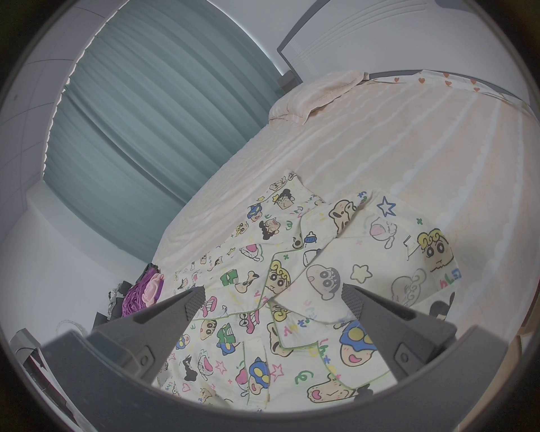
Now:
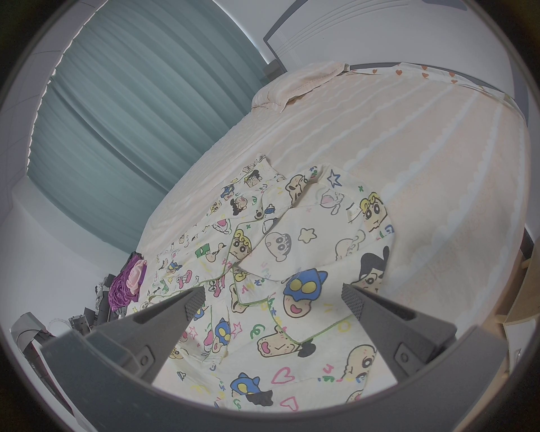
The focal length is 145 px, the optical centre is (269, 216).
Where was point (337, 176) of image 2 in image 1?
[392, 205]
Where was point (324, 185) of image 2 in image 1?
[373, 212]
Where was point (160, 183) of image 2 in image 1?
[177, 194]
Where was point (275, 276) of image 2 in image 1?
[322, 316]
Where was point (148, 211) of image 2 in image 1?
[164, 221]
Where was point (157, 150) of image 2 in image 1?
[174, 162]
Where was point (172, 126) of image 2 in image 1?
[189, 138]
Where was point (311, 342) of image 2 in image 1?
[368, 387]
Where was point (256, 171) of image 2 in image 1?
[287, 191]
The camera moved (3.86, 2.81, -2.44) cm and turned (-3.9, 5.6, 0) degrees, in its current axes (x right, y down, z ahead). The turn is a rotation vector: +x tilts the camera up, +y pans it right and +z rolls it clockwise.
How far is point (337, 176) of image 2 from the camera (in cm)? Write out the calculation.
Match in image 1: (392, 205)
Lens distortion: too large to triangulate
Estimated depth ≈ 17.1 cm
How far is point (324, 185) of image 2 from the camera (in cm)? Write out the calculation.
Match in image 1: (373, 212)
Lens distortion: too large to triangulate
Estimated depth ≈ 19.9 cm
